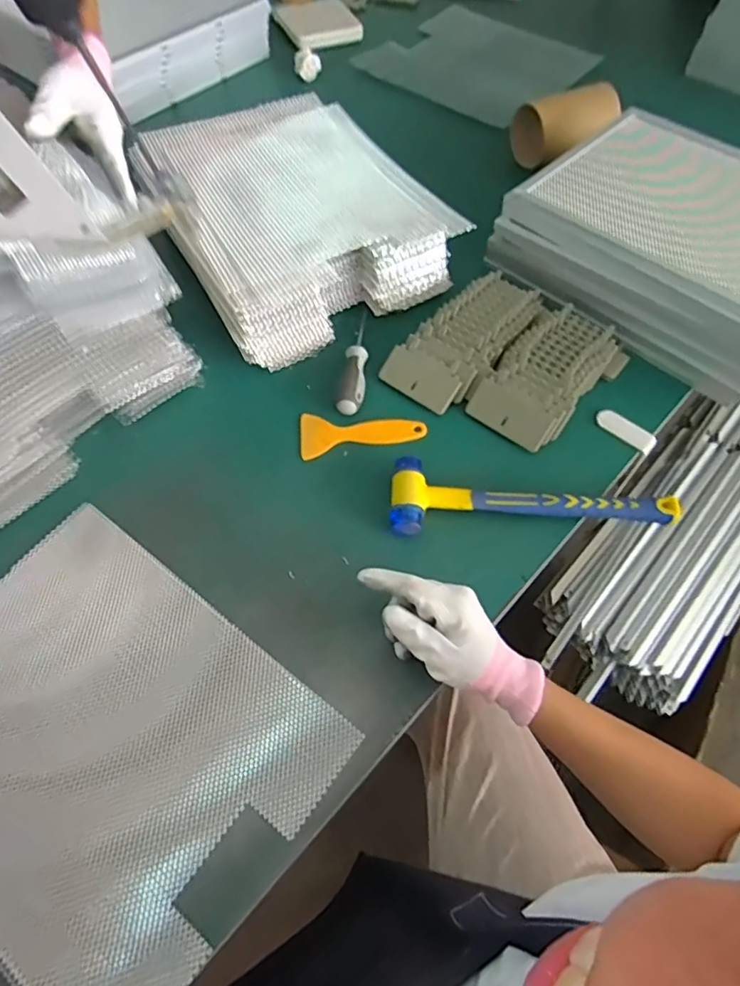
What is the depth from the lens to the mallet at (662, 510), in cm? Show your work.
Opposite edges: (390, 503), (681, 503)
Physical size across the line of sight ≈ 27.5 cm
Size in the image = 681 − 390 = 291 px
Focal length ≈ 560 px
Depth = focal length × physical size / size in the image = 560 × 27.5 / 291 = 52.9 cm
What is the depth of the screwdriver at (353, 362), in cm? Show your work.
Opposite edges: (365, 307), (347, 417)
Physical size across the line of sight ≈ 12.2 cm
Size in the image = √((365 − 347)² + (417 − 307)²) = 111 px
Depth = focal length × physical size / size in the image = 560 × 12.2 / 111 = 61.5 cm
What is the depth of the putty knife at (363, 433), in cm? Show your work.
Opposite edges: (299, 435), (426, 435)
Physical size across the line of sight ≈ 13.2 cm
Size in the image = 426 − 299 = 127 px
Depth = focal length × physical size / size in the image = 560 × 13.2 / 127 = 58.2 cm
